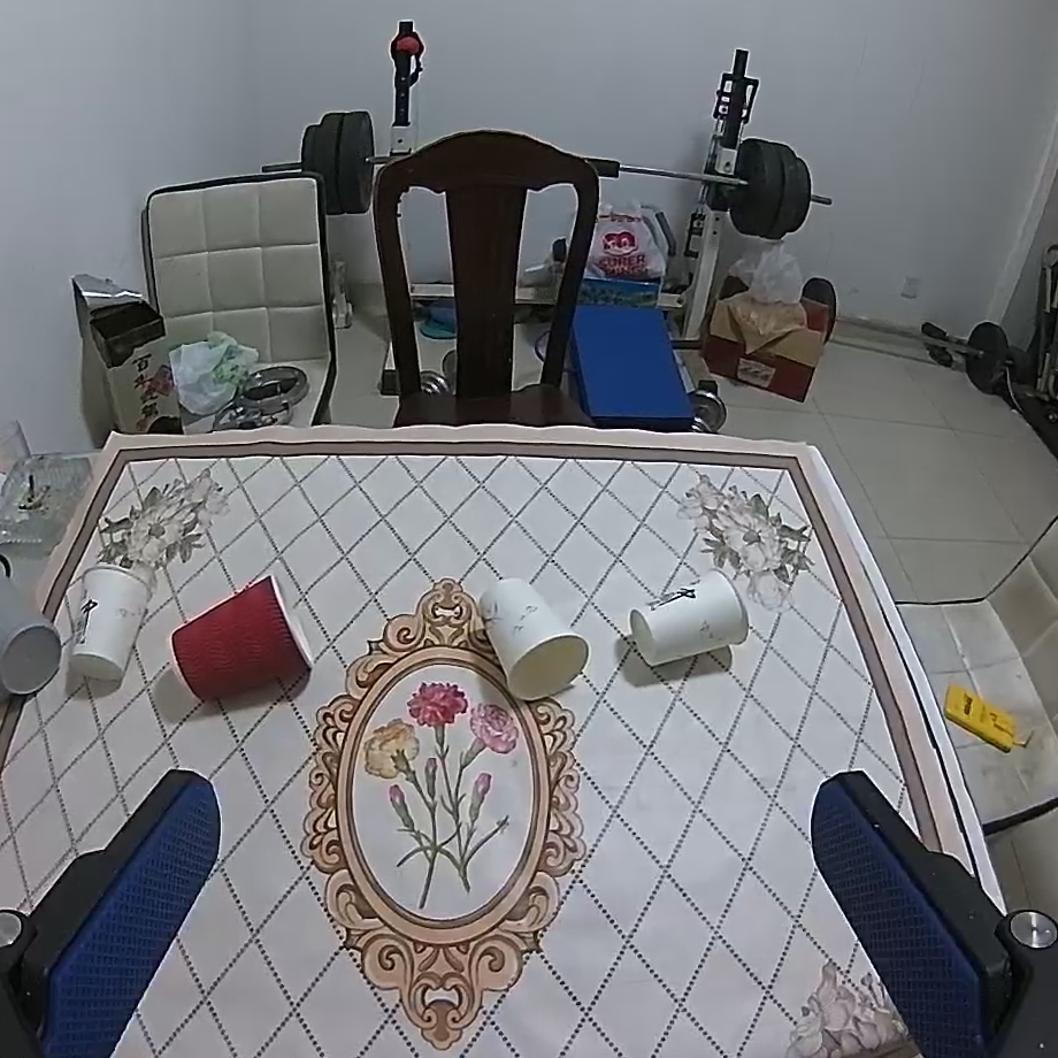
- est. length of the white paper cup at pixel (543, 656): 4.0 inches
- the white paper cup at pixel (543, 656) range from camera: 22.0 inches
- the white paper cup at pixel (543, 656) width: 2.3 inches
